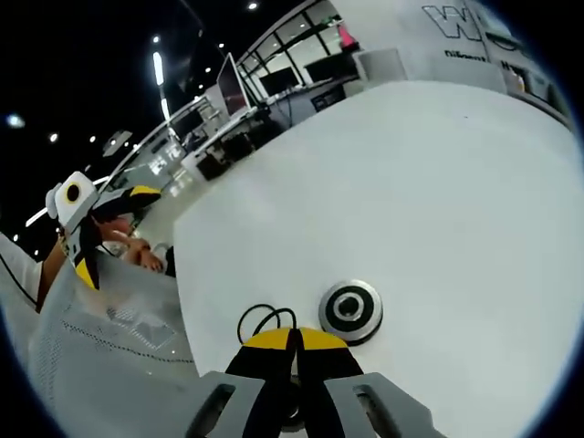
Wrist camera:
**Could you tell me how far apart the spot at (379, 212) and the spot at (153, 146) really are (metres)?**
5.535 metres

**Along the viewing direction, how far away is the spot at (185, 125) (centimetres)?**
250.4 centimetres

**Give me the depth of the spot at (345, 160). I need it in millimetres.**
276 millimetres

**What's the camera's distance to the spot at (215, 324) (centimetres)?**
17.1 centimetres

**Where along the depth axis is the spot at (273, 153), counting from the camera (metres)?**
0.450 metres

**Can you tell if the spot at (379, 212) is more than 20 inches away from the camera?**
no

